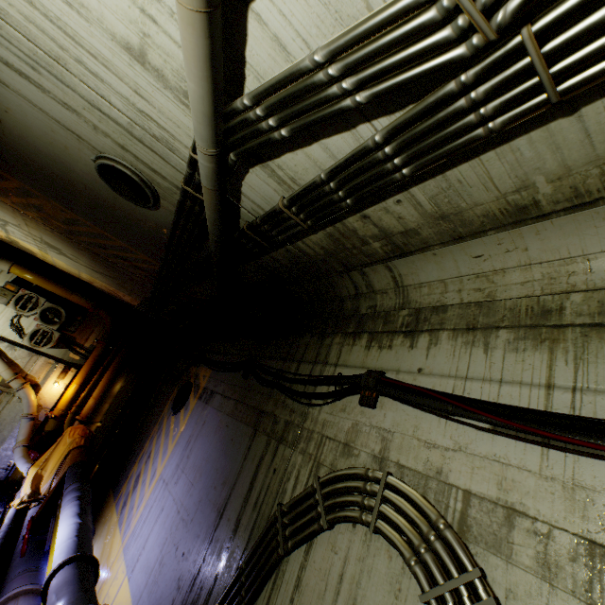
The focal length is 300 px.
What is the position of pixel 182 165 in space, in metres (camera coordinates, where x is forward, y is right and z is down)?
(3.33, -1.31, -1.50)

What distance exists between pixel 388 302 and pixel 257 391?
8.75 feet

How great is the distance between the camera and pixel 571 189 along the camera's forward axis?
202 cm

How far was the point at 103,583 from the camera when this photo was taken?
5641 mm

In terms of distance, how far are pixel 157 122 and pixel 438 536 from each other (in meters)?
4.13

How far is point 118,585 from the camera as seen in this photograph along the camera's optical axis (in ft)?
17.0

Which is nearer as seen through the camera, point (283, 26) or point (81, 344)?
point (283, 26)

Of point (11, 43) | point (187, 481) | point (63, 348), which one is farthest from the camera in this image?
point (63, 348)

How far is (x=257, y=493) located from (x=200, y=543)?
1250mm

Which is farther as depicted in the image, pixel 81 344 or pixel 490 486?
pixel 81 344

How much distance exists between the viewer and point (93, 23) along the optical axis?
7.33ft

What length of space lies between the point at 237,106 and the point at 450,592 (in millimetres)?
3543

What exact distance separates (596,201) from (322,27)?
208 cm

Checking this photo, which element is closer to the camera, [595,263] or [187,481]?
[595,263]

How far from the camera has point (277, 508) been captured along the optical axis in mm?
3244

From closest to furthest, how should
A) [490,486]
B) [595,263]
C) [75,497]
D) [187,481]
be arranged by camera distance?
[490,486]
[595,263]
[187,481]
[75,497]

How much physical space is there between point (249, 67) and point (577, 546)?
351 cm

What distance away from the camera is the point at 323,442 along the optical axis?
336 centimetres

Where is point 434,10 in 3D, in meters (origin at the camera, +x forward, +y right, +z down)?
(1.40, 0.61, -1.35)

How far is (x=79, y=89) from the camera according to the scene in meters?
2.88

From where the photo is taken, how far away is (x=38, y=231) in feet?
26.2

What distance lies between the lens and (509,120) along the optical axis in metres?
1.70

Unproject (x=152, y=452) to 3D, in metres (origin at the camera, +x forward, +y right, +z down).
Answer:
(7.26, -3.59, 3.59)
